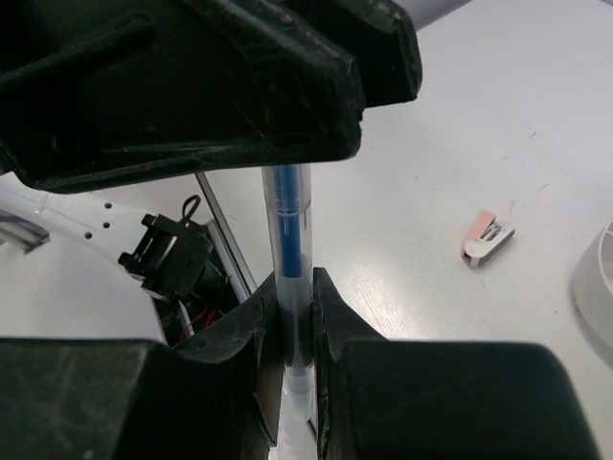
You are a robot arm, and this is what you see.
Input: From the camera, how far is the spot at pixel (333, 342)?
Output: 7.5 cm
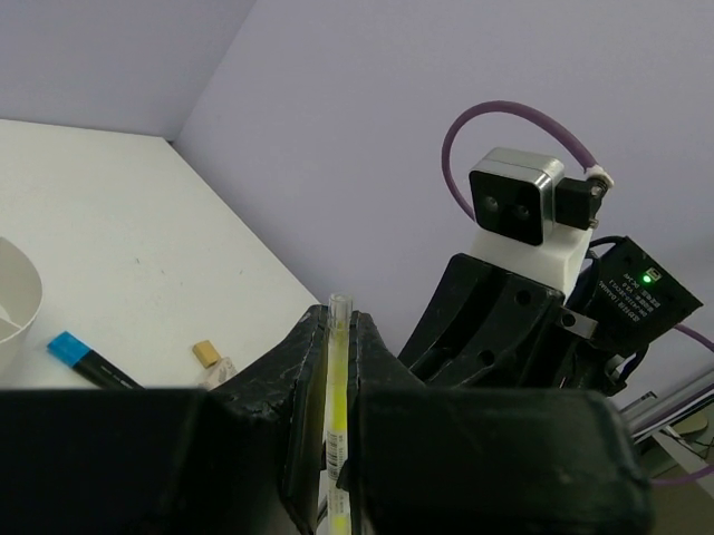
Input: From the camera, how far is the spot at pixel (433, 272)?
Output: 79.1 cm
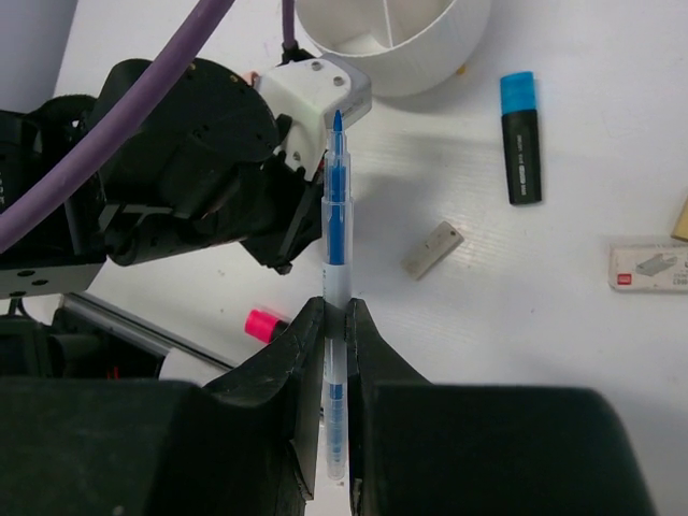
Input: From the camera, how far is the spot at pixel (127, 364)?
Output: 48.8 cm
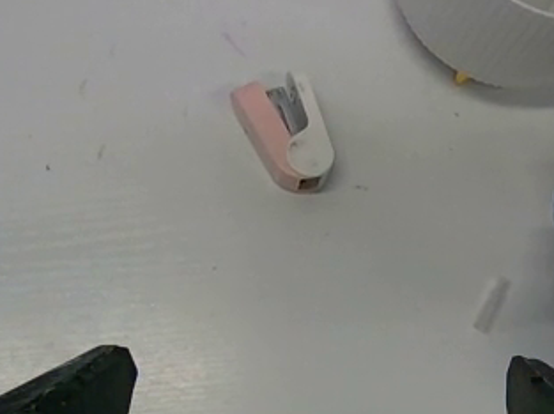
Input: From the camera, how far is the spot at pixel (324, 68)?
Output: 41.8 cm
